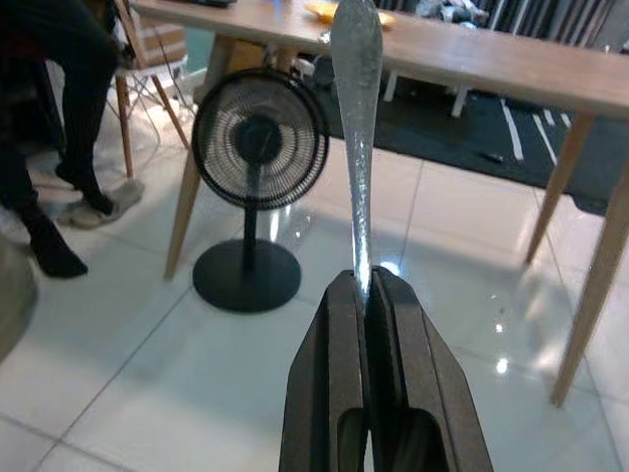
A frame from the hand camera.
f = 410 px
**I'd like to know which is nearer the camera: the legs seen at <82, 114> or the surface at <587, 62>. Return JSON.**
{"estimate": "surface at <587, 62>"}

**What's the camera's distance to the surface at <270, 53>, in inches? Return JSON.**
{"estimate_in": 38.4}

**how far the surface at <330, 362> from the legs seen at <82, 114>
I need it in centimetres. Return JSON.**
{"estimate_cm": 132.0}

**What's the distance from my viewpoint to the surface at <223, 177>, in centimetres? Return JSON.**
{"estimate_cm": 92.1}

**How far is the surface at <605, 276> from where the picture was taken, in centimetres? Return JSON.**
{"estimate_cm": 79.8}

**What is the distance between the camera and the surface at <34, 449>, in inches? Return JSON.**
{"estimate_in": 30.2}

